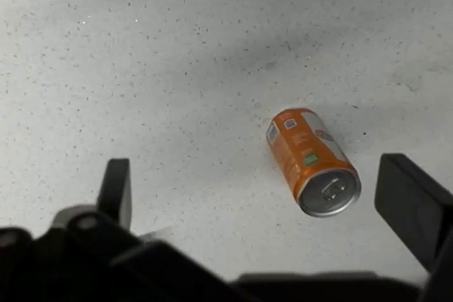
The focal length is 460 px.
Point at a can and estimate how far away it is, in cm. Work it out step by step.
Location: (307, 152)
Opposite edges: (277, 114), (342, 210)
Size in pixels = √((342 - 277)² + (210 - 114)²) = 116 px
Physical size ≈ 10.4 cm
Distance = focal length · physical size / size in pixels = 460 · 10.4 / 116 = 41.2 cm
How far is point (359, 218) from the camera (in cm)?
53.3
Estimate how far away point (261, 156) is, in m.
0.478
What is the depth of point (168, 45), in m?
0.416
